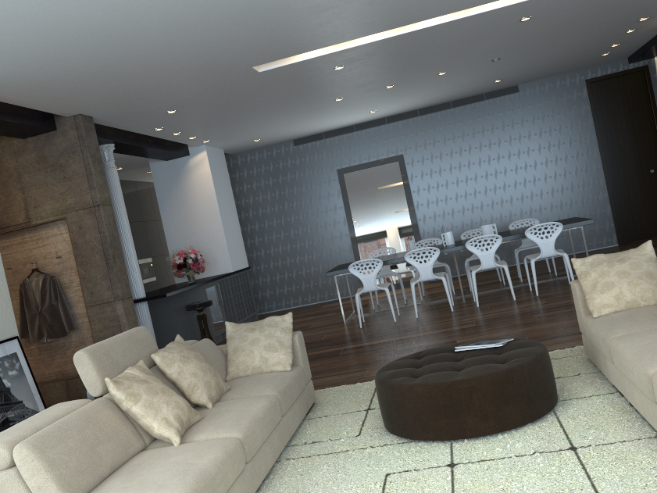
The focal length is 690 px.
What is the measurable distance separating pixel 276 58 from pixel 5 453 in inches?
186

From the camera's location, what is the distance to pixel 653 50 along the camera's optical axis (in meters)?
10.6

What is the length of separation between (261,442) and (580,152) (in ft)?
31.4

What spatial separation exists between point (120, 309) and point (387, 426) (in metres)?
3.95

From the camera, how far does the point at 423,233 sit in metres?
12.2

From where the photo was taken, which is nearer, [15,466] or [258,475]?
[15,466]

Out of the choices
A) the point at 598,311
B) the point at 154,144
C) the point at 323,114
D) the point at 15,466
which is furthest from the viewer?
the point at 323,114

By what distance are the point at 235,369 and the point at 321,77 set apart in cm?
418

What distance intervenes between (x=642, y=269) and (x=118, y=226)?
616 centimetres

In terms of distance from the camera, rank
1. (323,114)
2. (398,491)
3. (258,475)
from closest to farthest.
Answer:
(398,491) → (258,475) → (323,114)

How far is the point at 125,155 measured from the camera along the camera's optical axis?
405 inches

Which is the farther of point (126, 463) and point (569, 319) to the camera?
point (569, 319)

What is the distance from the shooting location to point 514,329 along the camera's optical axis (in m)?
6.58

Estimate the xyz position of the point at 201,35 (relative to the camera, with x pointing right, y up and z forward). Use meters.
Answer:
(-1.01, 1.67, 5.45)

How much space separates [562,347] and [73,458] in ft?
12.7

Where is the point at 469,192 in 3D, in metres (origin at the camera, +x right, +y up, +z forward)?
(2.44, 0.93, 12.08)

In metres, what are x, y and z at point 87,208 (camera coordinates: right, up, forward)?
(-2.52, 0.40, 7.15)

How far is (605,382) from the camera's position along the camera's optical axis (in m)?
4.31

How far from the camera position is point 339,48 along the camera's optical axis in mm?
6890

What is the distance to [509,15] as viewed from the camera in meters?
6.99

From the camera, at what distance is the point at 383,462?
12.1 ft

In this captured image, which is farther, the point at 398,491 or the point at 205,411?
the point at 205,411

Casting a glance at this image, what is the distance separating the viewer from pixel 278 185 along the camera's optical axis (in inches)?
497
